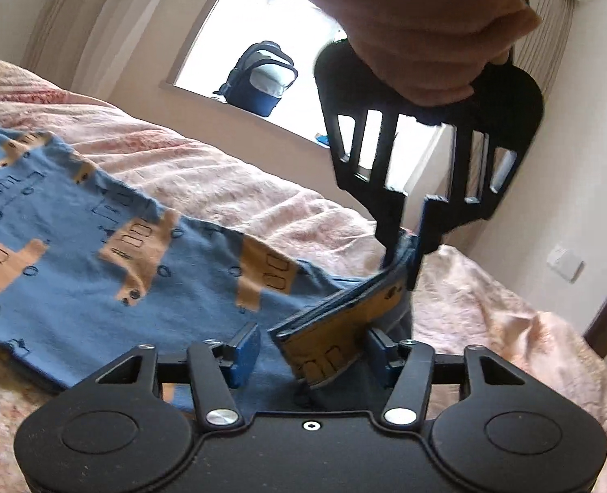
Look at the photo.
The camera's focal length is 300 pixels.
Query: does the spot at pixel column 278, row 202 sit further than 24 inches away from the lens
Result: no
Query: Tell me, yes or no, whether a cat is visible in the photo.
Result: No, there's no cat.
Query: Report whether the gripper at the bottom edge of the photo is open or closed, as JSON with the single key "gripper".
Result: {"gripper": "open"}
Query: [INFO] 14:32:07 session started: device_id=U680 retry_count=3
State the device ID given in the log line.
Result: The device ID in the log line is U680.
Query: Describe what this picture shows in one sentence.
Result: A blue fabric item with an orange printed pattern lies on a pinkish bedspread while a black tool held by a hand pinches one end of it, with a two-fingered gripper in the foreground and a backpack by a window behind.
